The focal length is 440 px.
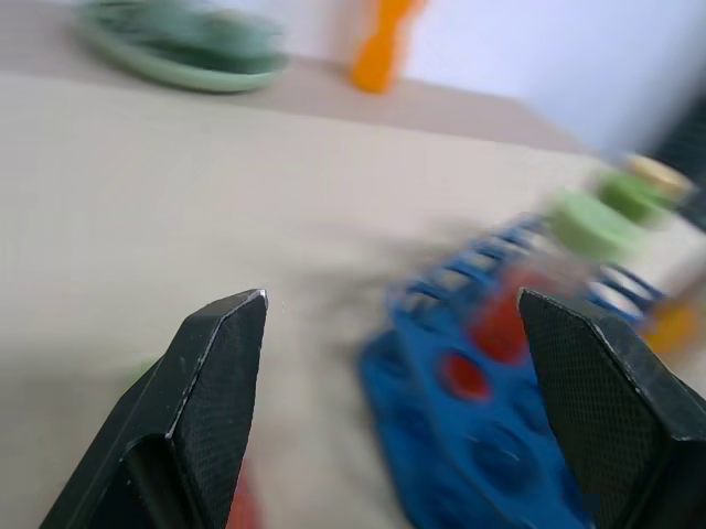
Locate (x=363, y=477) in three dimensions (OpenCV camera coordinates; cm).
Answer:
(0.4, 8.7, 17.9)

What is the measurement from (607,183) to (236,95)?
34.7cm

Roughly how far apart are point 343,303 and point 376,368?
46 millimetres

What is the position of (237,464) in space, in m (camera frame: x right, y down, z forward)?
(-0.021, 0.036, 0.078)

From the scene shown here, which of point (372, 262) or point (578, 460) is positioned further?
point (372, 262)

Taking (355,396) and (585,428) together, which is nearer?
(585,428)

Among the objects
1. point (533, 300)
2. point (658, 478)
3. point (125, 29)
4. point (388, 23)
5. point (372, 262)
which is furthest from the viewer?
point (388, 23)

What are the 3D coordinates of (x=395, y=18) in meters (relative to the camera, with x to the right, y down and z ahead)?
(0.050, -0.301, 0.528)

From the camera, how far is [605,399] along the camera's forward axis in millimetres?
69

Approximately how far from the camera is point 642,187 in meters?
0.206

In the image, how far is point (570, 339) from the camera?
0.263ft

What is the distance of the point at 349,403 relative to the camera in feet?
0.667

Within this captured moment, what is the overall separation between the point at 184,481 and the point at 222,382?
0.054 ft

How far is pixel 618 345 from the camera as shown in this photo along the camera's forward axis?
70 mm

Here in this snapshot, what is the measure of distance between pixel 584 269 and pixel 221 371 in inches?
5.46

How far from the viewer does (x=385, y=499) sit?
0.175 m

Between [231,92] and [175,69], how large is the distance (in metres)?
0.053

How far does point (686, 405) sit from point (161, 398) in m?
0.074

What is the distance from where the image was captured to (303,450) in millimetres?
179

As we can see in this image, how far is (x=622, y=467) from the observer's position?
6.5 cm

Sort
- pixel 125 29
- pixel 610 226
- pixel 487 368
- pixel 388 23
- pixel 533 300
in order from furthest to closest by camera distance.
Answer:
pixel 388 23, pixel 125 29, pixel 487 368, pixel 610 226, pixel 533 300

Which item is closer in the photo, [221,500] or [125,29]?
[221,500]

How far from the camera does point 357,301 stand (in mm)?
257
